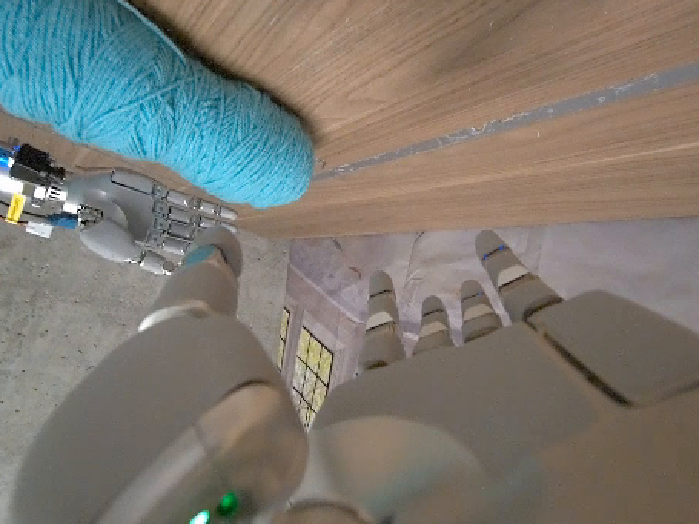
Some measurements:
The camera's distance to point column 49, row 352 comes out to 30.5 inches.
In this photo, of point column 429, row 265 and point column 615, row 209, the one closer to the camera is point column 615, row 209.
The real-world distance between point column 14, row 195 and point column 49, row 352 is approximately 21.2 inches.
Point column 14, row 195 appears at a camera distance of 15.1 inches.
As the crow flies, point column 615, row 209 to point column 384, row 165 is 12.2 inches.
Straight-line distance, point column 642, row 17 to point column 429, row 265: 19.4 inches.
Of point column 42, row 223 and point column 642, row 17, the shallower in depth is point column 642, row 17.
Point column 384, row 165 sits 17.9 inches from the camera.
